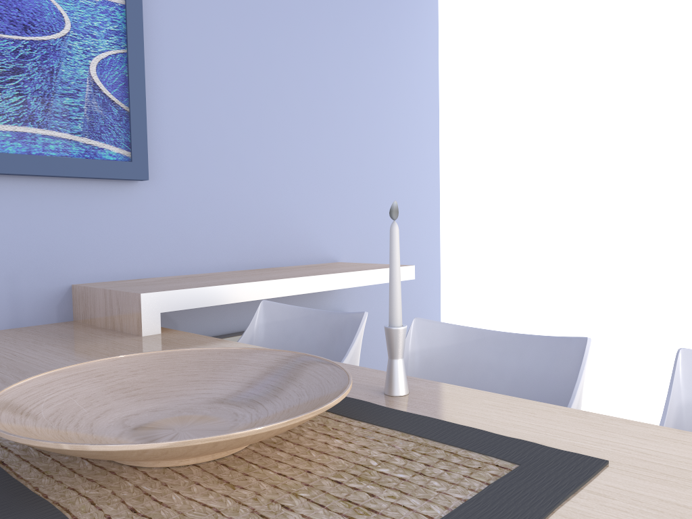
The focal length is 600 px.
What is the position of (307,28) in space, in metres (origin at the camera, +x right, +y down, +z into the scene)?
(-0.18, -1.06, 2.75)

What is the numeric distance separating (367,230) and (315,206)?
0.39 meters

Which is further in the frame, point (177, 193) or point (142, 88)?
point (177, 193)

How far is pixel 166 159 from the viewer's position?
2.25 meters

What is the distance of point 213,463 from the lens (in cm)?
77

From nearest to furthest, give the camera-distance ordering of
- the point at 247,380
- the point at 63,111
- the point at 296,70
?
the point at 247,380
the point at 63,111
the point at 296,70

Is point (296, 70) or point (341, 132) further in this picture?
point (341, 132)

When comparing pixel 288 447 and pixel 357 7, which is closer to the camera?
pixel 288 447

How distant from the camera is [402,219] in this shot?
3314 mm

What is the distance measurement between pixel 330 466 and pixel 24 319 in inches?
59.7

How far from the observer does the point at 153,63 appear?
2.20 meters

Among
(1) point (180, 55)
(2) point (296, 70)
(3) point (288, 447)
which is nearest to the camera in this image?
(3) point (288, 447)

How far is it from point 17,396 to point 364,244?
7.64 ft

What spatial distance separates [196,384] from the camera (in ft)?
3.35

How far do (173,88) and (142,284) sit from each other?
789mm

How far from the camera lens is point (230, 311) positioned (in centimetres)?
248

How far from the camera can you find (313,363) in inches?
39.5

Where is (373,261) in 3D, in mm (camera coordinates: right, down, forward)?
(143, 9, 3142)

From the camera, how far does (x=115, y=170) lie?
6.65 ft

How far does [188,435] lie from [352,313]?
2.85 feet

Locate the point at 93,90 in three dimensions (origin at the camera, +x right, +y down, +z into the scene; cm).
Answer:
(-83, -55, 197)

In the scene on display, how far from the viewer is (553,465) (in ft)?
2.43

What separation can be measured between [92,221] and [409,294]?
72.5 inches
